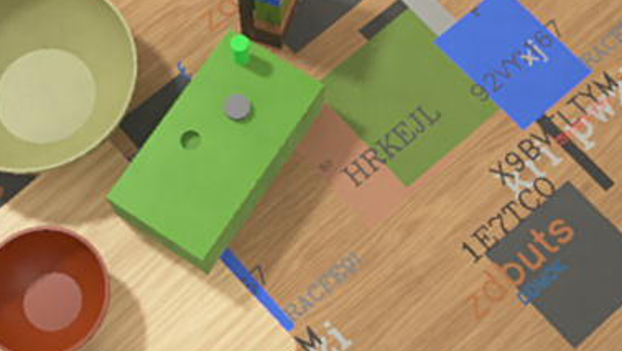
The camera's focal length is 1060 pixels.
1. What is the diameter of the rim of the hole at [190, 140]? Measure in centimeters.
2 cm.
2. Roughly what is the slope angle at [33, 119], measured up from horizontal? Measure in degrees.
0 deg.
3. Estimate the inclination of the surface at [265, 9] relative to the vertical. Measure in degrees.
0 deg.
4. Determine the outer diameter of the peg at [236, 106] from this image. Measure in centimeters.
2 cm.
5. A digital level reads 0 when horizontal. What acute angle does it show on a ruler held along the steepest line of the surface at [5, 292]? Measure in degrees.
46 deg.
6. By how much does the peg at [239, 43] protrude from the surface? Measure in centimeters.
3 cm.
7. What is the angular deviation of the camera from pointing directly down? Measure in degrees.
18 deg.
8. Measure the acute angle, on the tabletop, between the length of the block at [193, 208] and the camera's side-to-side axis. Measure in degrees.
57 deg.
